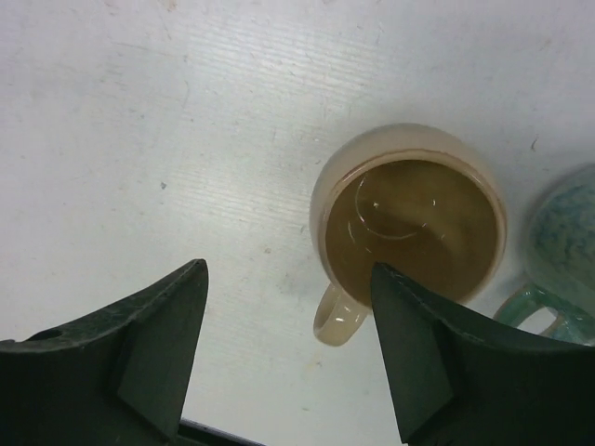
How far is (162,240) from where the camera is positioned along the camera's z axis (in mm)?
293

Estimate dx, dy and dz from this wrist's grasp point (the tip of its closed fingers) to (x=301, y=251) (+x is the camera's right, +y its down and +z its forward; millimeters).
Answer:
(7, 3, 125)

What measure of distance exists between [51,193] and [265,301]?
0.646ft

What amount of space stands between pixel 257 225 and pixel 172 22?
0.149 meters

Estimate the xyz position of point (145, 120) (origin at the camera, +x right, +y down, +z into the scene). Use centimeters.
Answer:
(-10.9, -7.4, 26.6)

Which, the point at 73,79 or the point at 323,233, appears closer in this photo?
the point at 323,233

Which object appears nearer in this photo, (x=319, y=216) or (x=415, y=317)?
(x=415, y=317)

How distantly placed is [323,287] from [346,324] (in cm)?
8.0

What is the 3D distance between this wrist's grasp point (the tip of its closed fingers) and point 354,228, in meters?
0.102

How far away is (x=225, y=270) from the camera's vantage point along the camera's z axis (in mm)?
291

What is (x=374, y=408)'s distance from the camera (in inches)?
12.02

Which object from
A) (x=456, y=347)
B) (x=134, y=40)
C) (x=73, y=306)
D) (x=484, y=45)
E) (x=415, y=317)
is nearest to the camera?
(x=456, y=347)

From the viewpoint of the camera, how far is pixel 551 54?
211 millimetres

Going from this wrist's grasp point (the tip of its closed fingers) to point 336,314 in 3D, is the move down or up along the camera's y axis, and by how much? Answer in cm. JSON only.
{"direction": "down", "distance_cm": 3.2}

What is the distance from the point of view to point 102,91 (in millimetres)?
265

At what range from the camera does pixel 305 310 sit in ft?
0.948

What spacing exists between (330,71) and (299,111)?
3.2 cm

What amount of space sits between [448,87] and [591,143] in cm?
9.3

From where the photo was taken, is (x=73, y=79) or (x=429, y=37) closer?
(x=429, y=37)

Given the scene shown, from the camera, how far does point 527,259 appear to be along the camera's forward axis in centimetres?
22.5

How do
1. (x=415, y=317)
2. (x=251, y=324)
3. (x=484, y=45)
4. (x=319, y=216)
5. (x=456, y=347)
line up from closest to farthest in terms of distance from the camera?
(x=456, y=347), (x=415, y=317), (x=319, y=216), (x=484, y=45), (x=251, y=324)

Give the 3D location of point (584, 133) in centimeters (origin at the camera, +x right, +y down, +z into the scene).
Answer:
(17.6, -5.4, 22.0)

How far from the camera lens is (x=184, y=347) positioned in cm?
11.7

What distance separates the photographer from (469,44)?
0.217 metres

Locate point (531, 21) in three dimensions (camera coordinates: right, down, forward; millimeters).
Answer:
(136, -115, 208)

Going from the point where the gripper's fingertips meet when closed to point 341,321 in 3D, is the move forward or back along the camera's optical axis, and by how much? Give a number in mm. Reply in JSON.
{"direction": "forward", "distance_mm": 51}

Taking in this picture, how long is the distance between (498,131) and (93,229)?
311 mm
